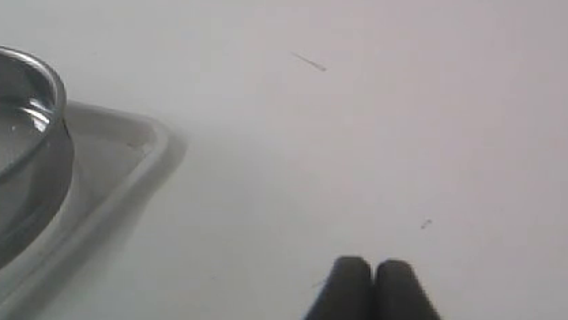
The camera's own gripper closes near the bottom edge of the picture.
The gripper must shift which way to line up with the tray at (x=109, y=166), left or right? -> left
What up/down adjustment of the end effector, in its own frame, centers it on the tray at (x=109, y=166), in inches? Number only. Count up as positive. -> -3.4
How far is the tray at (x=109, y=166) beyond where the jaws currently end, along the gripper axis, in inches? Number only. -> 10.3
